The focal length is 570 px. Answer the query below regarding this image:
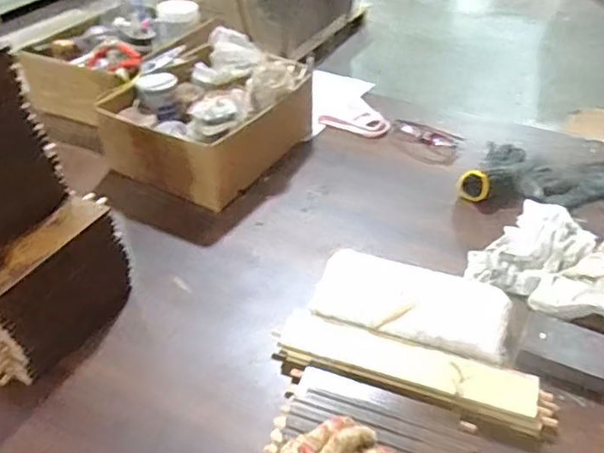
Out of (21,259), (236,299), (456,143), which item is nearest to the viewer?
(21,259)

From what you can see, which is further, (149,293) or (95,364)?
(149,293)

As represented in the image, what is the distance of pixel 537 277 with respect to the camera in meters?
0.73

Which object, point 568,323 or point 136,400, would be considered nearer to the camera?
point 136,400

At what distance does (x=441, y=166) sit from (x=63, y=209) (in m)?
0.61

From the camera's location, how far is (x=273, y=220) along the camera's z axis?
0.87m

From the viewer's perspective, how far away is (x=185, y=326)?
0.72 m

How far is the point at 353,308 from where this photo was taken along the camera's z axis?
26.58 inches

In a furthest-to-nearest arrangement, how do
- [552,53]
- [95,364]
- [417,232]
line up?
[552,53] > [417,232] > [95,364]

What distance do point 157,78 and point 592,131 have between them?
189.4cm

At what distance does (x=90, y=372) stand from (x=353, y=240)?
1.310 feet

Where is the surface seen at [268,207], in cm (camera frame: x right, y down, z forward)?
(-5.3, -3.0, 88.8)

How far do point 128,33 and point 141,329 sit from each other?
56.3 cm

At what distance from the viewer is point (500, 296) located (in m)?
0.69

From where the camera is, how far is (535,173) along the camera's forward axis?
0.92 meters

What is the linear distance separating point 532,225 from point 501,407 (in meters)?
0.30

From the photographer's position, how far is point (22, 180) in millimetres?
625

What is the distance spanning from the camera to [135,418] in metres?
0.62

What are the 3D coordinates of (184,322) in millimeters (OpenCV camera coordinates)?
(-149, 122, 721)

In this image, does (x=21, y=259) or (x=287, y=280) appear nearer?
(x=21, y=259)

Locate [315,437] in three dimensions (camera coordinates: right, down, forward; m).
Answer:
(0.011, 0.177, 0.474)

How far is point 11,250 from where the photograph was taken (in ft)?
2.03

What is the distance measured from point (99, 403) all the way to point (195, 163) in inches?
14.54
